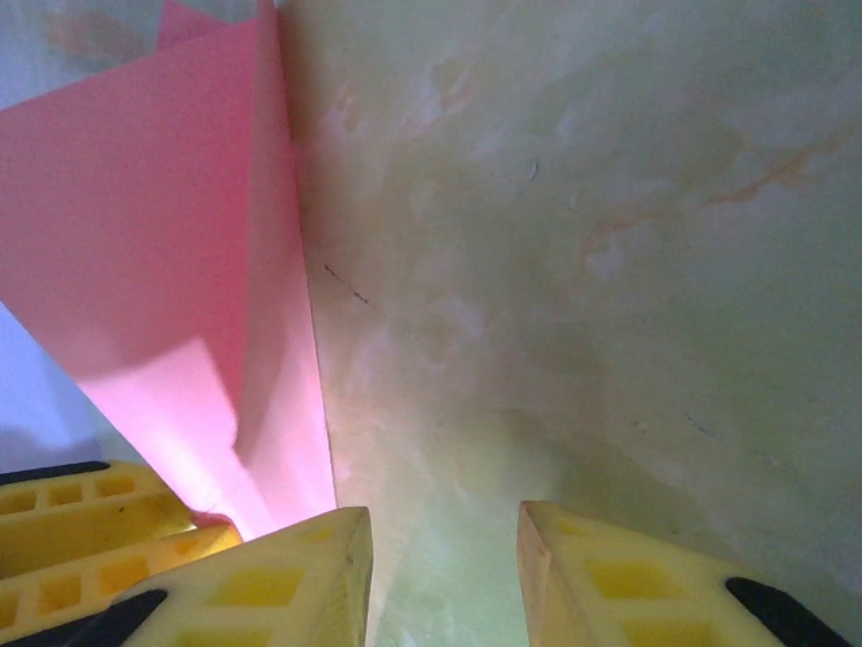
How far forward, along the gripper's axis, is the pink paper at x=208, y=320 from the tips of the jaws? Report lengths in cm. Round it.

5 cm

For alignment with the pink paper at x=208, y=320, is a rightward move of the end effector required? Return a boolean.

false

